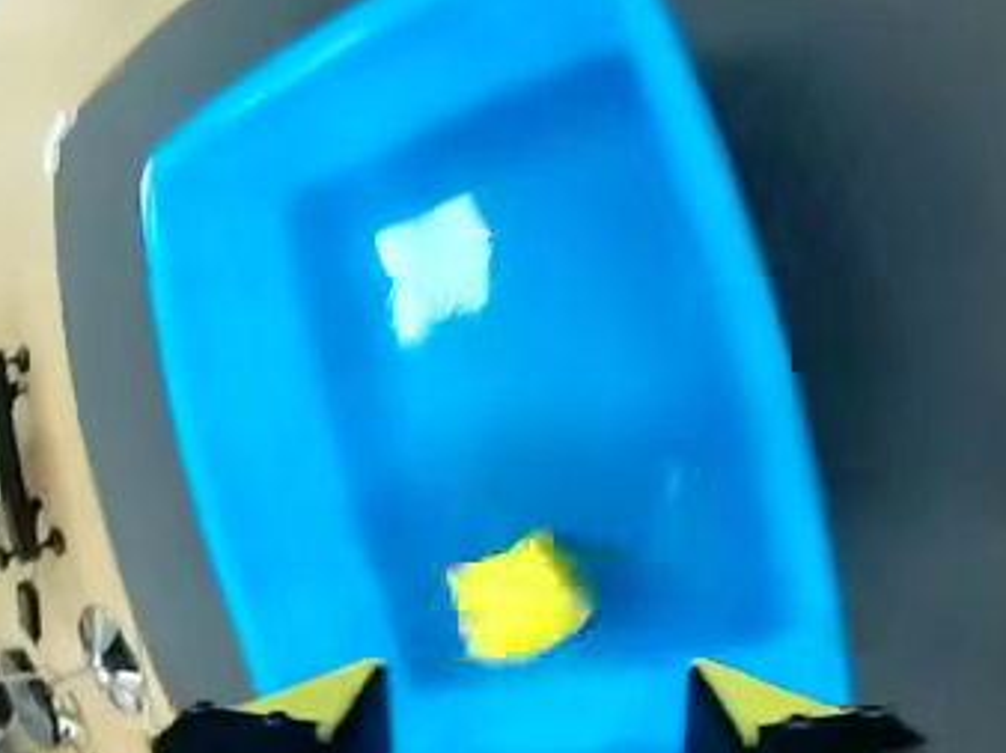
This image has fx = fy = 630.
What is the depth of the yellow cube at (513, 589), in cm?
19.5
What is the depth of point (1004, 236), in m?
0.16
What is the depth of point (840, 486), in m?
0.18
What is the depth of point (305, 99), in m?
0.17
